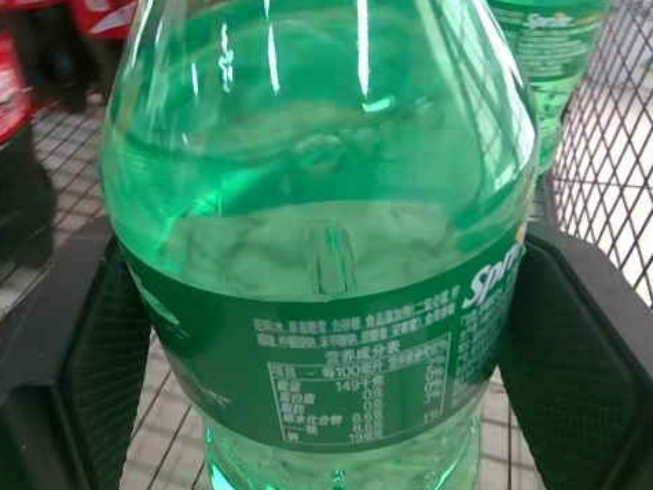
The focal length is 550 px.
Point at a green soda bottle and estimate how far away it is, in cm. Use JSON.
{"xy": [381, 263], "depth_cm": 5.7}
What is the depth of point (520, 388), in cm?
7.9
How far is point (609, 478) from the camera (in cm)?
6.1
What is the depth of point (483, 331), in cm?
6.7
